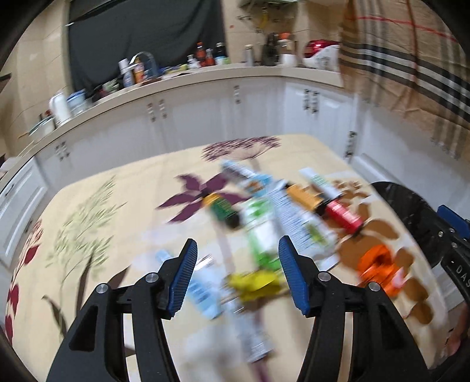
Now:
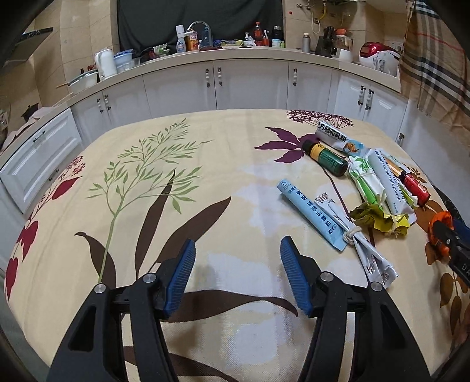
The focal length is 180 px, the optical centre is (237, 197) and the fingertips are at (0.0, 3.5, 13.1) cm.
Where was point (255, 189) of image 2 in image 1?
[146, 257]
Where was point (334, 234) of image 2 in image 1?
[204, 303]
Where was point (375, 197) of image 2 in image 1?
[261, 255]
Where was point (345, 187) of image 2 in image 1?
[236, 241]
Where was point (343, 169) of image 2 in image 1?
[235, 221]
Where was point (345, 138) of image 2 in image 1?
[247, 176]
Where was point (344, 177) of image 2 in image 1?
[239, 227]
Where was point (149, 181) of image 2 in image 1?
[80, 252]
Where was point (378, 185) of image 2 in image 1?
[271, 236]
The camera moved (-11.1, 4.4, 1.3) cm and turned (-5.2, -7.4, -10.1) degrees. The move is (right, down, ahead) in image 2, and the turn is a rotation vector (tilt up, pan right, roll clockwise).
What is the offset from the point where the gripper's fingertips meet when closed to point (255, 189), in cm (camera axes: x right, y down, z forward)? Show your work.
Same point in image 1: (146, 257)
Lens distortion: too large to triangulate
Estimated depth ≈ 19.2 cm
Right of the camera = (x - centre x) × depth / focal length = (255 - 237) × 19.2 / 180 = 1.9 cm
Down from the camera = (y - centre y) × depth / focal length = (189 - 197) × 19.2 / 180 = -0.9 cm
From the fingertips = (right, down, depth) - fingertips = (1.9, -0.9, 19.2) - (0.0, 3.5, 13.1) = (1.9, -4.4, 6.1) cm
Would closing now pinch that exact spot? no
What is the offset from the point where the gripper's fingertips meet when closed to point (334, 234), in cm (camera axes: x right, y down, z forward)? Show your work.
Same point in image 1: (204, 303)
Lens distortion: too large to triangulate
Estimated depth ≈ 14.2 cm
Right of the camera ≈ 8.6 cm
Down from the camera ≈ 3.3 cm
From the fingertips = (right, down, depth) - fingertips = (8.6, 3.3, 14.2) - (0.0, 3.5, 13.1) = (8.6, -0.2, 1.1) cm
Would closing now pinch that exact spot? no
